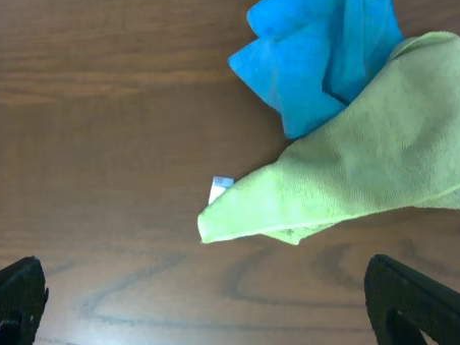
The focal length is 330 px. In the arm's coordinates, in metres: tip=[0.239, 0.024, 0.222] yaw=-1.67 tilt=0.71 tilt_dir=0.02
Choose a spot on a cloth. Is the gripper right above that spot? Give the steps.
Cloth: at (323, 23)
Going straight down, the gripper lands at: (223, 261)
Gap right in the image ~ 0.099 m
Gap up in the image ~ 0.219 m
Image right, in the arm's axes = (cos(yaw), sin(yaw)) = (cos(-1.67), sin(-1.67)) = (-0.099, -0.995)
Image up, in the arm's axes = (-sin(yaw), cos(yaw)) = (0.995, -0.099)
Move = gap right * image right + gap up * image up = 0.099 * (-0.099, -0.995) + 0.219 * (0.995, -0.099) = (0.208, -0.120) m
Goal = tip + move = (0.239, 0.024) + (0.208, -0.120) = (0.447, -0.096) m
Length of the move = sqrt(0.208**2 + (-0.120)**2) = 0.240 m
Lined up (within 0.02 m)? 0.240 >= 0.02, so no
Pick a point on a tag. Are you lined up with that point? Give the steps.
Tag: at (221, 182)
Going straight down, the gripper lands at: (223, 261)
Gap right in the image ~ -0.001 m
Gap up in the image ~ 0.078 m
Image right, in the arm's axes = (cos(yaw), sin(yaw)) = (cos(-1.67), sin(-1.67)) = (-0.099, -0.995)
Image up, in the arm's axes = (-sin(yaw), cos(yaw)) = (0.995, -0.099)
Move = gap right * image right + gap up * image up = -0.001 * (-0.099, -0.995) + 0.078 * (0.995, -0.099) = (0.078, -0.007) m
Goal = tip + move = (0.239, 0.024) + (0.078, -0.007) = (0.317, 0.017) m
Length of the move = sqrt(0.078**2 + (-0.007)**2) = 0.078 m
Lined up (within 0.02 m)? 0.078 >= 0.02, so no
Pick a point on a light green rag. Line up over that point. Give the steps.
Light green rag: at (402, 153)
Going straight down, the gripper lands at: (223, 261)
Gap right in the image ~ 0.159 m
Gap up in the image ~ 0.093 m
Image right, in the arm's axes = (cos(yaw), sin(yaw)) = (cos(-1.67), sin(-1.67)) = (-0.099, -0.995)
Image up, in the arm's axes = (-sin(yaw), cos(yaw)) = (0.995, -0.099)
Move = gap right * image right + gap up * image up = 0.159 * (-0.099, -0.995) + 0.093 * (0.995, -0.099) = (0.077, -0.167) m
Goal = tip + move = (0.239, 0.024) + (0.077, -0.167) = (0.316, -0.143) m
Length of the move = sqrt(0.077**2 + (-0.167)**2) = 0.184 m
Already lined up (within 0.02 m)? 0.184 >= 0.02, so no
